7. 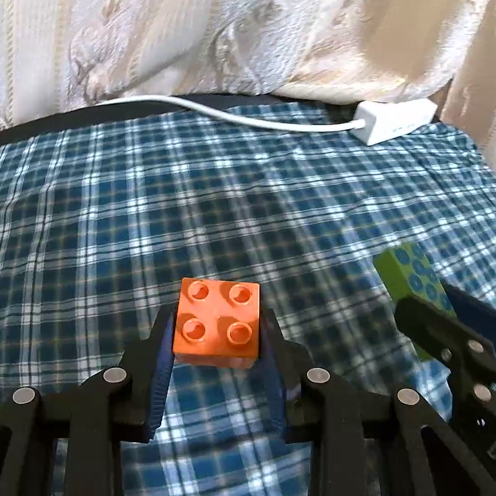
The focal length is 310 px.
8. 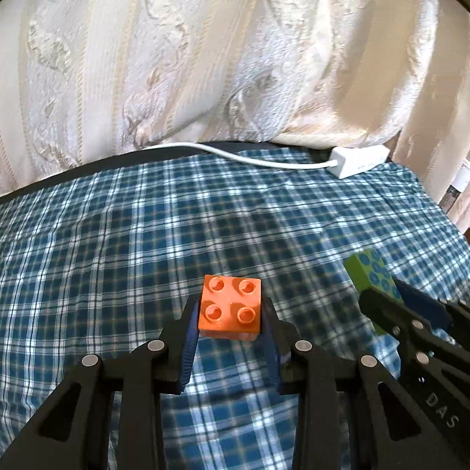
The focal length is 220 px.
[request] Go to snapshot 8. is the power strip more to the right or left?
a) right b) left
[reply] a) right
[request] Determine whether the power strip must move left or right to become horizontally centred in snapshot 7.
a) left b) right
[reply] a) left
